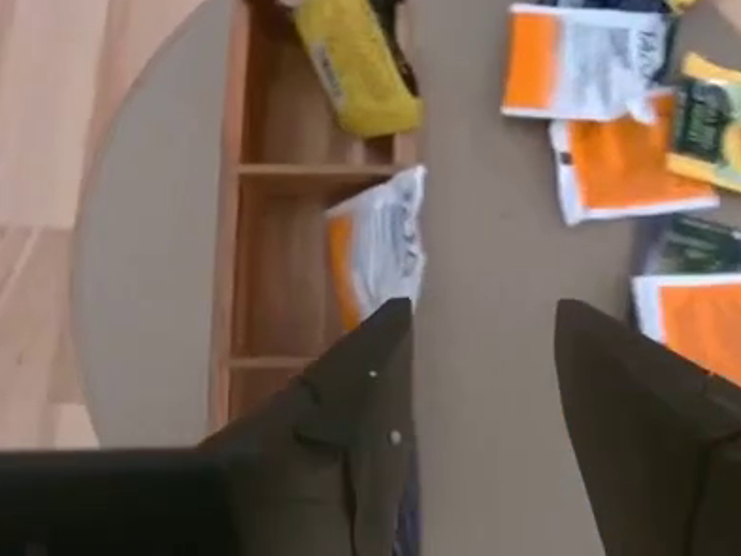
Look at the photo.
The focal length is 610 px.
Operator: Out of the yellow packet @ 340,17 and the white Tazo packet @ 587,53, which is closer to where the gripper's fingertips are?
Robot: yellow packet
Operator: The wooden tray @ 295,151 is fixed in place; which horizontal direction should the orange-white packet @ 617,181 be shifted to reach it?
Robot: left
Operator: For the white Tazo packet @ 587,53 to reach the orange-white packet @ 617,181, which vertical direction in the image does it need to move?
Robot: down
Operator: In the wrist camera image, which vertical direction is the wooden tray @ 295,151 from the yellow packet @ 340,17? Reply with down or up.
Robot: down
